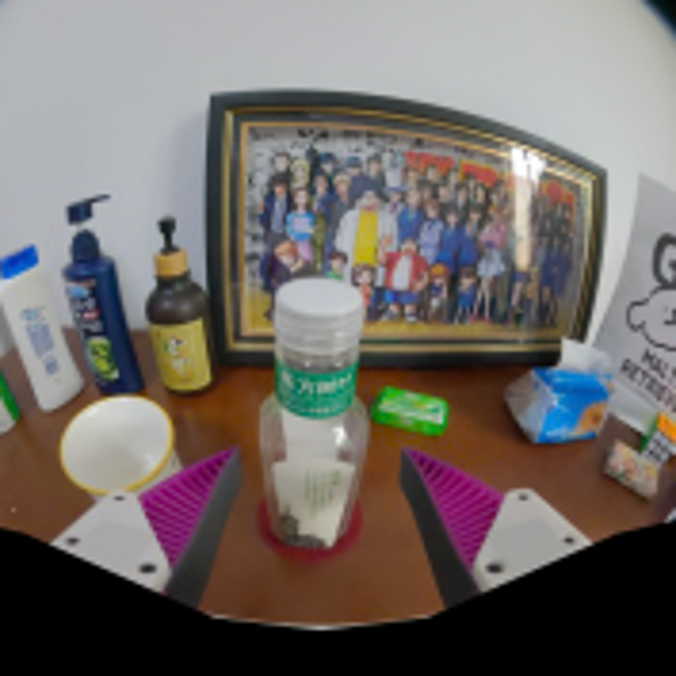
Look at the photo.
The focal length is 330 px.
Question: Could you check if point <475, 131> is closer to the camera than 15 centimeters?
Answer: no

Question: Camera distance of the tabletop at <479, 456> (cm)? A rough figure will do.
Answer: 32 centimeters

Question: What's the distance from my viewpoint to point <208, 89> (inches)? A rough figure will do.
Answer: 13 inches

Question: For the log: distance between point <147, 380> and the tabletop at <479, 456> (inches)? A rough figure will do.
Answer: 16 inches

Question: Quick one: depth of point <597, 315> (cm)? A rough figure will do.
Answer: 52 centimeters

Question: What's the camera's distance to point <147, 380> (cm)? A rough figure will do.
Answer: 38 centimeters

